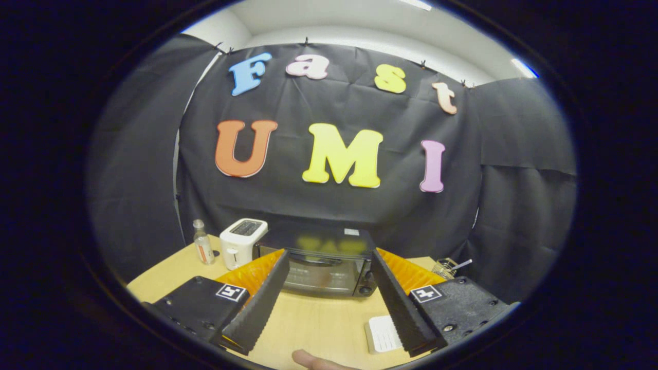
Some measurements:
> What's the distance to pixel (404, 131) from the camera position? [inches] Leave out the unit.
28.5
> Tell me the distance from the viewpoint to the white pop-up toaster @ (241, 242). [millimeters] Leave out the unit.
412
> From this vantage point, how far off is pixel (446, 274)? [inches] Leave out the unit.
17.8
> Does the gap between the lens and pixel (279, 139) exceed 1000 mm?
No
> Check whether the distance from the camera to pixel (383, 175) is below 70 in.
Yes
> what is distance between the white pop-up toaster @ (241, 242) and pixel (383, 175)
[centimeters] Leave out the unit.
63.4
